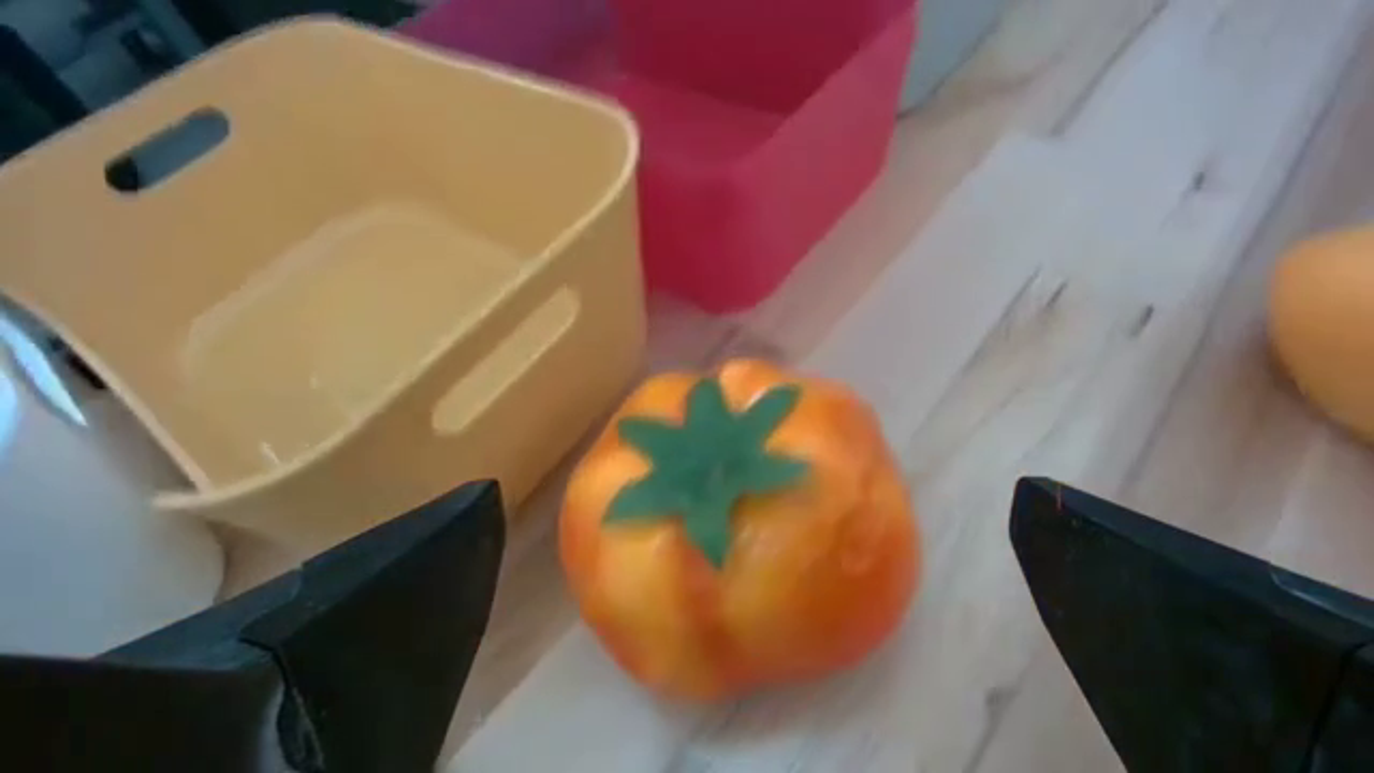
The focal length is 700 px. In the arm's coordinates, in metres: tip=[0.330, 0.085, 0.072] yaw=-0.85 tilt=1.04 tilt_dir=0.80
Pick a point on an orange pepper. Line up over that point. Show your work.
Orange pepper: at (739, 527)
Where the gripper would land: (766, 583)
Offset right in the image ≈ -0.004 m
Offset up in the image ≈ 0.009 m
Image right, in the arm's axes = (cos(yaw), sin(yaw)) = (cos(-0.85), sin(-0.85)) = (0.660, -0.751)
Image up, in the arm's axes = (-sin(yaw), cos(yaw)) = (0.751, 0.660)
Move = offset right × image right + offset up × image up = -0.004 × (0.660, -0.751) + 0.009 × (0.751, 0.660) = (0.004, 0.009) m
Goal = tip + move = (0.330, 0.085) + (0.004, 0.009) = (0.334, 0.094) m
Length of the move = √(0.004² + 0.009²) = 0.010 m
Lined up before moving (within 0.02 m)? 0.010 < 0.02, so yes
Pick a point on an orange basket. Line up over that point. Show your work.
Orange basket: at (323, 323)
Where the gripper would land: (766, 583)
Offset right in the image ≈ -0.170 m
Offset up in the image ≈ 0.141 m
Image right, in the arm's axes = (cos(yaw), sin(yaw)) = (cos(-0.85), sin(-0.85)) = (0.660, -0.751)
Image up, in the arm's axes = (-sin(yaw), cos(yaw)) = (0.751, 0.660)
Move = offset right × image right + offset up × image up = -0.170 × (0.660, -0.751) + 0.141 × (0.751, 0.660) = (-0.006, 0.221) m
Goal = tip + move = (0.330, 0.085) + (-0.006, 0.221) = (0.324, 0.306) m
Length of the move = √((-0.006)² + 0.221²) = 0.221 m
Lined up before moving (within 0.02 m)? 0.221 ≥ 0.02, so no
